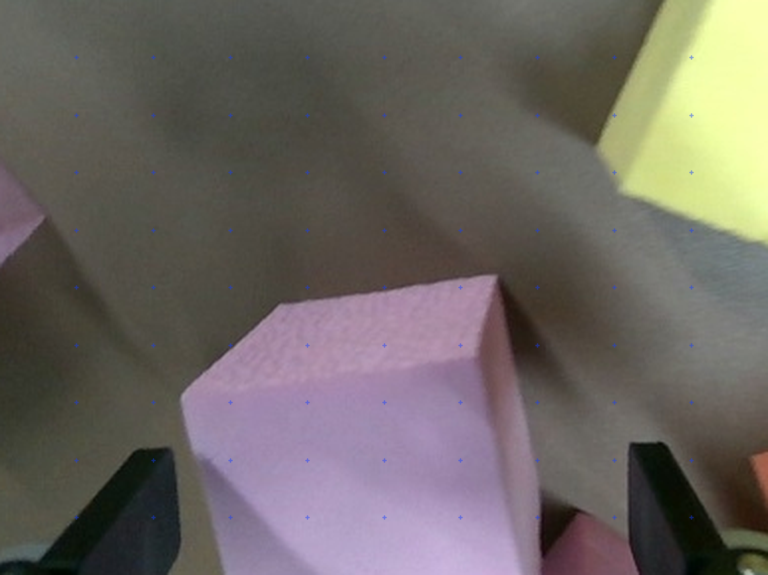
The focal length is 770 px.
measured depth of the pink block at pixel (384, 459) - 13.6 centimeters.
